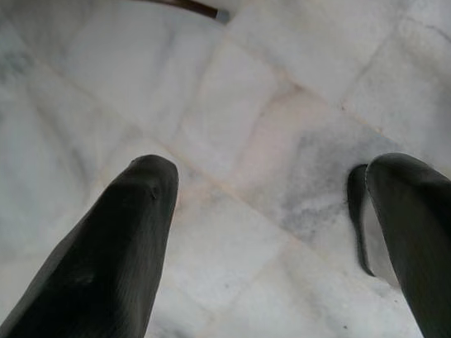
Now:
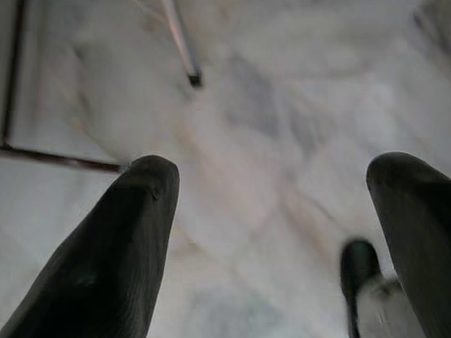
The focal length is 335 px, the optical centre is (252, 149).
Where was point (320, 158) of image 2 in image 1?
out of view
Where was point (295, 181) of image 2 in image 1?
[408, 8]
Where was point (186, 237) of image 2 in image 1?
[288, 78]
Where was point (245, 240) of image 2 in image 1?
[354, 74]
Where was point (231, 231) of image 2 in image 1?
[338, 67]
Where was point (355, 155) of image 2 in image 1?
out of view
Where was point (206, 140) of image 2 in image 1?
out of view
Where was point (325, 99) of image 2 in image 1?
out of view
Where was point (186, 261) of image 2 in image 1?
[289, 102]
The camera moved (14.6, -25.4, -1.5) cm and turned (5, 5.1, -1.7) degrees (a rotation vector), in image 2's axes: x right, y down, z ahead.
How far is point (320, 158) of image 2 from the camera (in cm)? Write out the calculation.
In image 1: out of view, so can't triangulate
Estimated depth ~ 64.8 cm
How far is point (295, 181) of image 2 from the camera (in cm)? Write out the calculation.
In image 1: (408, 8)
Lens distortion: small
Without the rotation = (408, 8) rotated by (-5, -5.1, 1.7) degrees = (372, 50)
Disparity in y = 50 - 181 = -131 px
Pixels from centre = 50 - 149 = -99 px
Depth = (focal length * move down - pixels from centre * move ahead) / disparity = (335 * (-25.4) - (-99) * (-1.5)) / (-131) = (-8509 - 148.5) / (-131) = -8657.5 / (-131) = 66.1 cm
